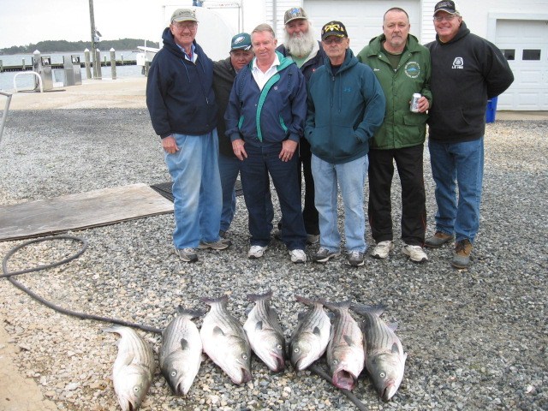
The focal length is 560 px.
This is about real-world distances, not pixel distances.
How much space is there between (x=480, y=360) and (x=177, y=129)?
3.11 meters

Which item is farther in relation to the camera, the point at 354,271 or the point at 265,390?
the point at 354,271

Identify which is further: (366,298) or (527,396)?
(366,298)

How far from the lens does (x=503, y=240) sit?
18.8 feet

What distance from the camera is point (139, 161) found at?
32.4 feet

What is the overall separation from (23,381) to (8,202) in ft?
15.1

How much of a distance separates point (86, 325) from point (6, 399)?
2.98 ft

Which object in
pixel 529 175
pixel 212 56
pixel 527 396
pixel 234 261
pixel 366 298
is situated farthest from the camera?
pixel 212 56

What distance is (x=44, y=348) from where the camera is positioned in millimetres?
3803

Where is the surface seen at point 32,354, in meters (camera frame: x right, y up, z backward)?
(-1.63, -1.00, -3.75)

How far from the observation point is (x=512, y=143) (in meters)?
11.2

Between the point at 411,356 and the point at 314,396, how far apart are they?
0.77 meters

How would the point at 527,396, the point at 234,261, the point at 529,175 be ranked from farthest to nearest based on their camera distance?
the point at 529,175, the point at 234,261, the point at 527,396

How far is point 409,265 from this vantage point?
510 centimetres

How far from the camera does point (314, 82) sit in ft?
15.8

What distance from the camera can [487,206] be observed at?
696 centimetres

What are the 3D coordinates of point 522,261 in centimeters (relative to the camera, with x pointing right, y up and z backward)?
(232, -52, -517)

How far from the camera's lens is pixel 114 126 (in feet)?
46.3

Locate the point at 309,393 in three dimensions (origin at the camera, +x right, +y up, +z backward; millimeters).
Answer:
(213, -1128, -3334)

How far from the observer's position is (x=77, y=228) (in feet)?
20.2

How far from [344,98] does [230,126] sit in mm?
1051

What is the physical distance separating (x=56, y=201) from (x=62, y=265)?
2.27 metres

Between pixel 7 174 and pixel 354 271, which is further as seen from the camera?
pixel 7 174
